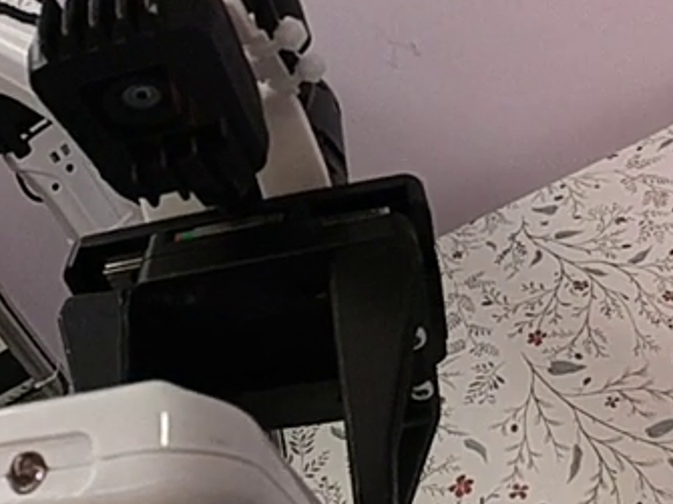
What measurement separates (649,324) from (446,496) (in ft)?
0.745

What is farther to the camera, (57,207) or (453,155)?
(453,155)

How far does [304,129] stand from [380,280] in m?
0.076

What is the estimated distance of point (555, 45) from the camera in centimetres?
77.1

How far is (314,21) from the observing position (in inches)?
28.22

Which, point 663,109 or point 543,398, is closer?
point 543,398

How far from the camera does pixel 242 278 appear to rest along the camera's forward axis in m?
0.168

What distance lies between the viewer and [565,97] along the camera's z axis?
31.47 inches

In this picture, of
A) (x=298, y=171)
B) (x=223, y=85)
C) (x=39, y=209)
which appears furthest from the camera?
(x=39, y=209)

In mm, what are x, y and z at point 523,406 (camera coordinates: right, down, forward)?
(151, 124, 530)

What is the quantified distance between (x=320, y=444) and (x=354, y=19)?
447 mm

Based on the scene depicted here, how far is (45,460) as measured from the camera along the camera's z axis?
0.225ft

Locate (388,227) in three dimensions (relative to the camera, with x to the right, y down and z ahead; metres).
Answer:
(0.013, -0.006, 0.165)

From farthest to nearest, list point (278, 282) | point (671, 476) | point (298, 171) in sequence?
1. point (671, 476)
2. point (298, 171)
3. point (278, 282)

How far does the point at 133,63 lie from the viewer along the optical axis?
11.3 cm

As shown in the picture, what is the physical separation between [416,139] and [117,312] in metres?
0.664

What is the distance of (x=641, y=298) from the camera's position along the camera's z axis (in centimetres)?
57.2

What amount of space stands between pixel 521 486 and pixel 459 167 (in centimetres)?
44.1

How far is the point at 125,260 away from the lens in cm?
18.4

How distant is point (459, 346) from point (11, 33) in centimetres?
45.9

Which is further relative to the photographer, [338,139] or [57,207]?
[57,207]

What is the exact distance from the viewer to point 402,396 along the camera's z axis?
0.143 metres

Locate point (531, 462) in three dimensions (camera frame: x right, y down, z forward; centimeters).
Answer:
(14.6, 15.6, 48.1)
